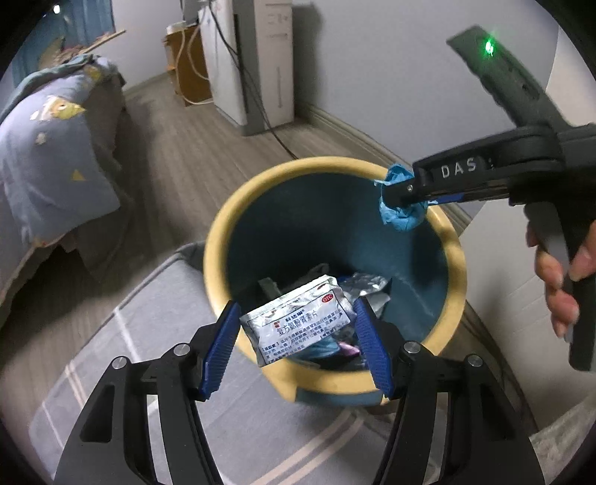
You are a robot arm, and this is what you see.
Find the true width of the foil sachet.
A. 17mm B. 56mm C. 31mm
C. 31mm
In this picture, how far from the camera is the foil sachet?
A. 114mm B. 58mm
A. 114mm
